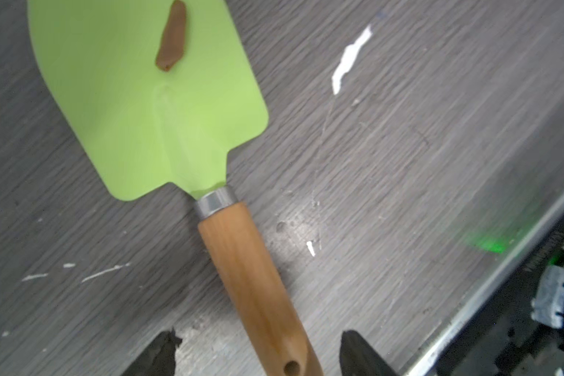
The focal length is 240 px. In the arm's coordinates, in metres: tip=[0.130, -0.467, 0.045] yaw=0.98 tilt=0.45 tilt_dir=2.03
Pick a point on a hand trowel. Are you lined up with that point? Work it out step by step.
Hand trowel: pixel (245, 270)
Where the gripper would land: (253, 347)
Offset right in the picture ≈ -0.004 m
Offset up in the picture ≈ 0.029 m
Picture right, in the arm's axes = (cos(yaw), sin(yaw)) = (cos(0.98), sin(0.98)) = (0.557, 0.830)
Picture up, in the arm's axes = (-sin(yaw), cos(yaw)) = (-0.830, 0.557)
Move = offset right × picture right + offset up × picture up = -0.004 × (0.557, 0.830) + 0.029 × (-0.830, 0.557) = (-0.026, 0.013) m
New position = tip + move = (0.130, -0.467) + (-0.026, 0.013) = (0.104, -0.454) m
Distance to move = √((-0.026)² + 0.013²) = 0.029 m
Lined up (within 0.02 m)? 0.029 ≥ 0.02, so no
